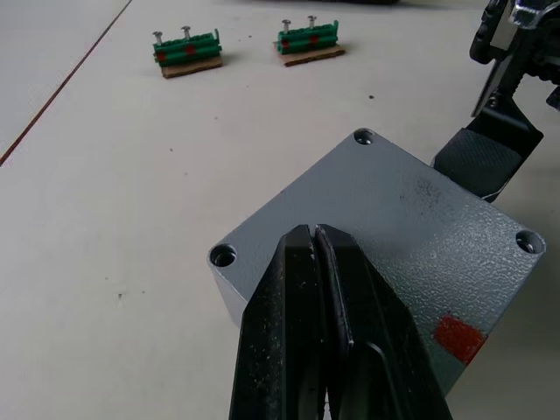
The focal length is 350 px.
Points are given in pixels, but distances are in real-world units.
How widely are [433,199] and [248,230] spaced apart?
6.5 centimetres

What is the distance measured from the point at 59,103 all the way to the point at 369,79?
0.211 m

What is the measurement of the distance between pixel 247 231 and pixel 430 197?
0.064 meters

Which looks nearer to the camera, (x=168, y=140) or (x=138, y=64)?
(x=168, y=140)

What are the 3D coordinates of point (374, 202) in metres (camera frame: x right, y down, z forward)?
(0.032, -0.002, 0.119)

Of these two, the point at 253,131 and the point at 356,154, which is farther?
the point at 253,131

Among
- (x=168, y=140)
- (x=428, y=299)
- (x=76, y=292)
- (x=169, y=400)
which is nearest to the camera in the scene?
(x=428, y=299)

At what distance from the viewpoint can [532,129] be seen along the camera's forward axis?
12.6cm

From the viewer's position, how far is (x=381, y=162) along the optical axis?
128mm

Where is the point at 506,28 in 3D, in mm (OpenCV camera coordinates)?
(77, -62, 116)

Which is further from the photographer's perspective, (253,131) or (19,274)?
(253,131)

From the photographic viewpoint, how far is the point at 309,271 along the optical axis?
0.239 ft

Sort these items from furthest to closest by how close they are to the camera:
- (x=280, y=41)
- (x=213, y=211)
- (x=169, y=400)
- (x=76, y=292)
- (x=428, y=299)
1. (x=280, y=41)
2. (x=213, y=211)
3. (x=76, y=292)
4. (x=169, y=400)
5. (x=428, y=299)

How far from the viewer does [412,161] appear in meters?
0.128

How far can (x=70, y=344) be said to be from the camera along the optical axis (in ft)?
0.454

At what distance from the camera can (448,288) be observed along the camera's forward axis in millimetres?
100

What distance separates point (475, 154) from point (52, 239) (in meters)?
0.194

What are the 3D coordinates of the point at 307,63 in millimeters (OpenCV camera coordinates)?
(20, -107, 253)

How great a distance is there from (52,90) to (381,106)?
0.728 feet

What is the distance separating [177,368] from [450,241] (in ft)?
0.364

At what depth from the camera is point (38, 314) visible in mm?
145

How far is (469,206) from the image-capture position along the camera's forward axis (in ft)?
0.384

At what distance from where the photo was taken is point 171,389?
13.0cm
